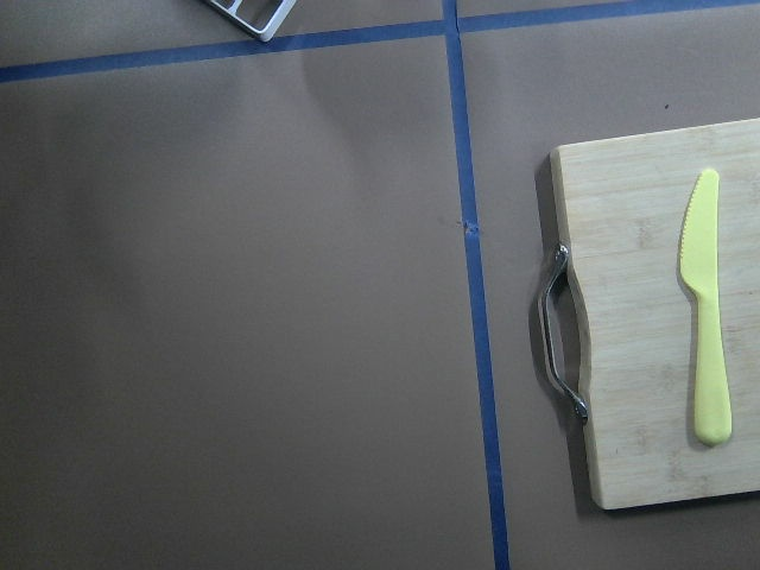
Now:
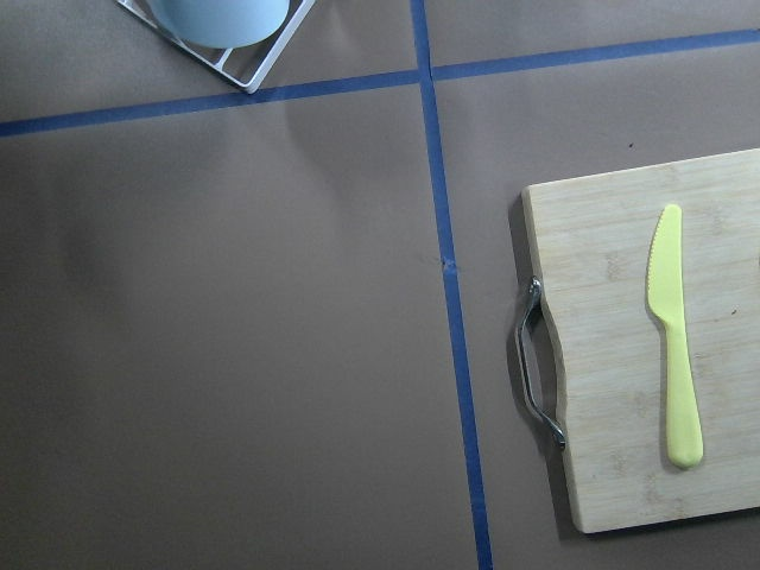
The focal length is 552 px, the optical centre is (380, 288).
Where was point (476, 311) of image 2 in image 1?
[498, 278]
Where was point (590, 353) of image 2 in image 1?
[618, 324]
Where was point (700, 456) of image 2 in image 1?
[728, 433]
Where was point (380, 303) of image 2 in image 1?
[398, 267]
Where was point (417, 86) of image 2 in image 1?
[442, 37]
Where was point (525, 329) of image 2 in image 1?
[549, 297]
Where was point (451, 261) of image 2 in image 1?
[473, 225]
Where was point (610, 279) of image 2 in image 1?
[641, 247]
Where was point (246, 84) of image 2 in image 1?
[261, 31]
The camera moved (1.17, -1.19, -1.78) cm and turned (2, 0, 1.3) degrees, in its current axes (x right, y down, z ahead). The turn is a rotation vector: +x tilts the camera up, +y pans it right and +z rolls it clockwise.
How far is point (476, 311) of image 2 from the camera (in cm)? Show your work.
Same point in image 1: (498, 278)
Lens distortion: small
Corrected for the turn = (498, 278) rotated by (-2, 0, -1.3) degrees = (498, 295)
Shift in x = 498 - 476 = 22 px
Pixels from centre = 498 - 380 = 118 px
Depth = (focal length * move right - pixels from centre * move ahead) / shift = (552 * 1.17 - 118 * (-1.78)) / 22 = (645.84 - (-210.04)) / 22 = 855.88 / 22 = 38.9 cm
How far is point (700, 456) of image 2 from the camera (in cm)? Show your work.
Same point in image 1: (728, 433)
Lens distortion: small
Corrected for the turn = (728, 433) rotated by (-2, 0, -1.3) degrees = (735, 446)
Shift in x = 735 - 700 = 35 px
Pixels from centre = 735 - 380 = 355 px
Depth = (focal length * move right - pixels from centre * move ahead) / shift = (552 * 1.17 - 355 * (-1.78)) / 35 = (645.84 - (-631.9)) / 35 = 1277.74 / 35 = 36.5 cm
